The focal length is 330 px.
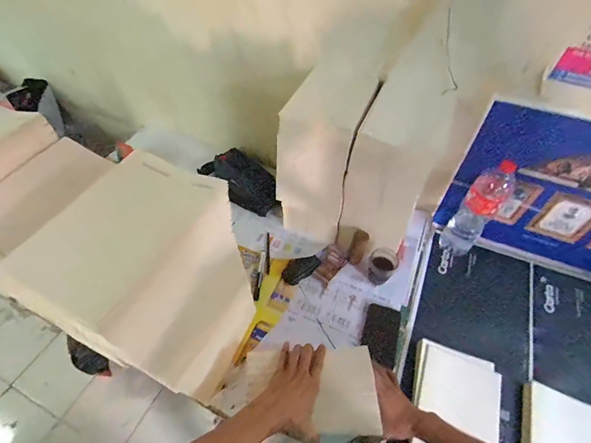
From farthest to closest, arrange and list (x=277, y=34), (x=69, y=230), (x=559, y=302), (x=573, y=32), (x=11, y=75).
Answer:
1. (x=11, y=75)
2. (x=559, y=302)
3. (x=277, y=34)
4. (x=573, y=32)
5. (x=69, y=230)

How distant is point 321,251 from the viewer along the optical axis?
92.4cm

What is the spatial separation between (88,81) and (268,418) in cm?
136.3

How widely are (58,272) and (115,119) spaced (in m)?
1.280

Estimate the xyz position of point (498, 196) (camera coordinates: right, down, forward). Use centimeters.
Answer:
(51.8, -6.5, 84.7)

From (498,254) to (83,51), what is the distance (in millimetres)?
1539

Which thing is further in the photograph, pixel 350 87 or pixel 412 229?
pixel 412 229

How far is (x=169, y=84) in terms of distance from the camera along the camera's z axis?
104.2cm

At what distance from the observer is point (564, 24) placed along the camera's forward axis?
0.605 meters

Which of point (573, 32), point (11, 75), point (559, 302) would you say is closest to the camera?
point (573, 32)

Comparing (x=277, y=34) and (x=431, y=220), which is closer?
(x=277, y=34)

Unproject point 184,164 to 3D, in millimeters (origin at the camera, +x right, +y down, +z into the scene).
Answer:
(-392, -201, 1168)

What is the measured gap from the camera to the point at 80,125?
1530 mm

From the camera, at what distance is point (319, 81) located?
2.804 ft

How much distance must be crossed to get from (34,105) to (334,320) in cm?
155.9

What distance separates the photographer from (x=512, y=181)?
0.807 metres

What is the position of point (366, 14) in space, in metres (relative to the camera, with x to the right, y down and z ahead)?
(0.154, -0.448, 0.718)

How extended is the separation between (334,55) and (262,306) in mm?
646

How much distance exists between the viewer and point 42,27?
1.163 m

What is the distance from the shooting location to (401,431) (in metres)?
0.609

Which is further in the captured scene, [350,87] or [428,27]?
[350,87]

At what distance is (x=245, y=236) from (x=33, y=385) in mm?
1404

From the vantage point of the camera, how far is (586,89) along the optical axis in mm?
677
